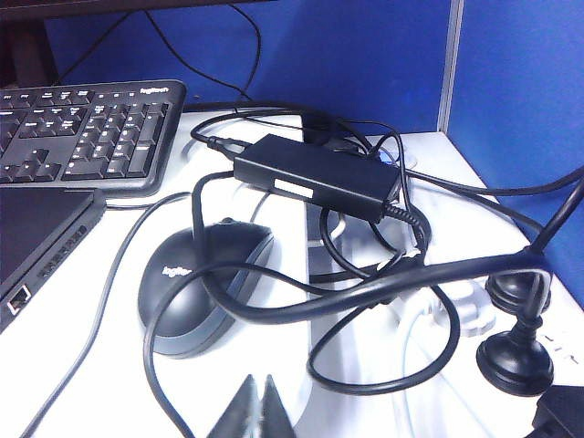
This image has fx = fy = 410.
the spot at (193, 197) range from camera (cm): 26.3
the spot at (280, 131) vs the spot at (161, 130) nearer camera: spot at (161, 130)
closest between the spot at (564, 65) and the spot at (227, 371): spot at (227, 371)
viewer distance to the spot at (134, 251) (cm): 28.8
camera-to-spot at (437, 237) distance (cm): 39.5
